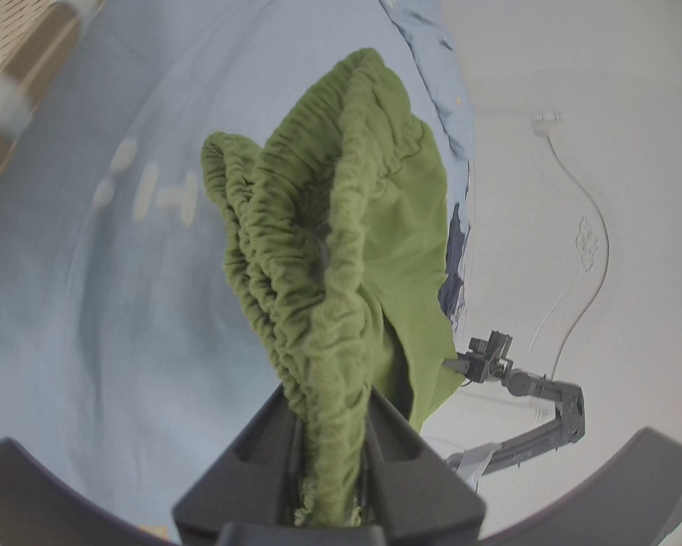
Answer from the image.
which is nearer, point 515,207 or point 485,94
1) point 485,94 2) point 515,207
2
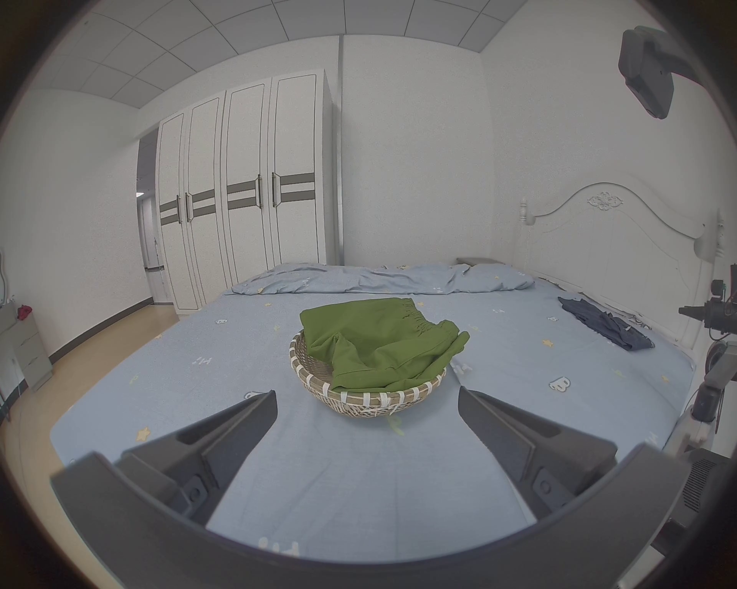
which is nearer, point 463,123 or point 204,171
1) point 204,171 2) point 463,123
1
